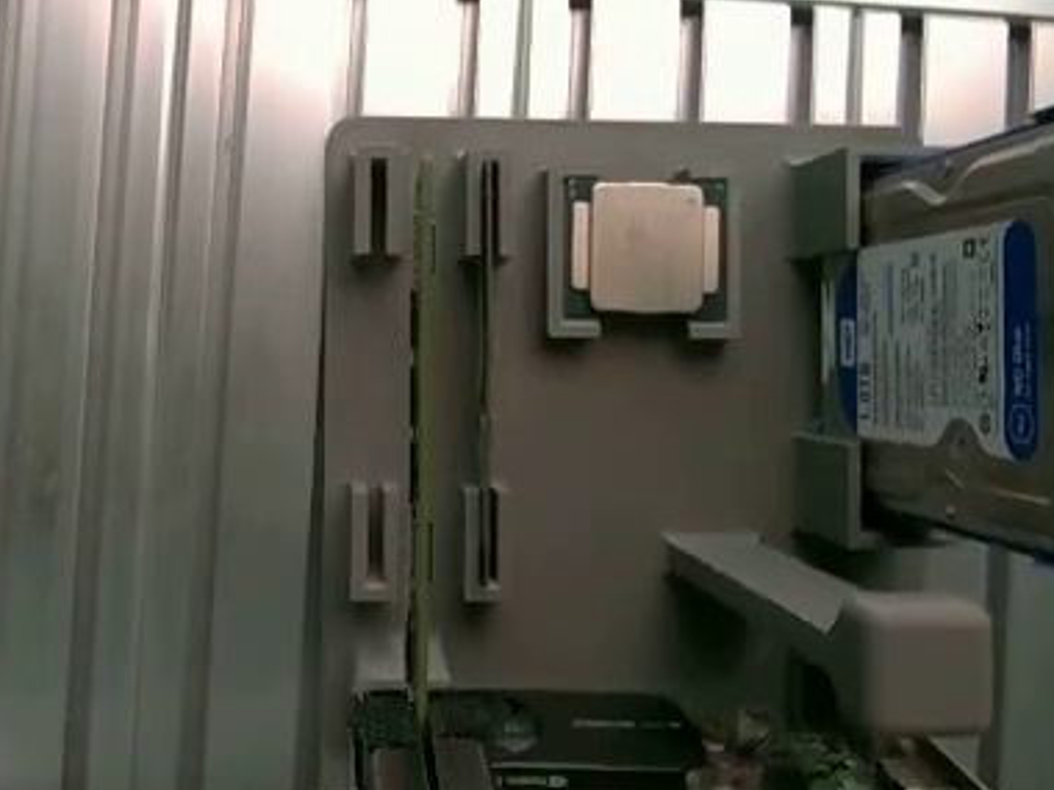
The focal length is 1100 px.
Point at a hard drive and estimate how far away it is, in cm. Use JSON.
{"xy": [1024, 350], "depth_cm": 26.1}
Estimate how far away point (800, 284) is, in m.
0.376
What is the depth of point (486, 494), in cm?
35.3
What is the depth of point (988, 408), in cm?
27.5
